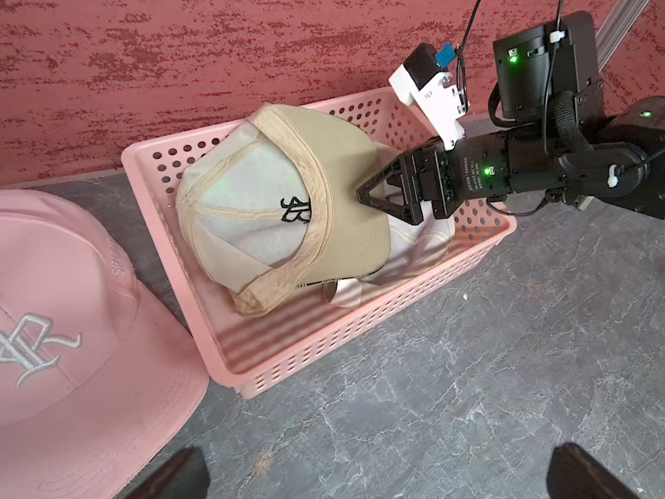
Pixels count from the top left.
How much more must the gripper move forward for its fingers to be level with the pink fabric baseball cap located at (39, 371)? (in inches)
5.1 in
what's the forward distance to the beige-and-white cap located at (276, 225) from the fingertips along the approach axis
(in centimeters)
32.0 cm
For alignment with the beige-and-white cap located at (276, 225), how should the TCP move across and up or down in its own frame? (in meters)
left 0.114 m, down 0.064 m
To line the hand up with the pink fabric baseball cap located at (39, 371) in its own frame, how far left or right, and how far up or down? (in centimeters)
left 23.8 cm, down 9.1 cm
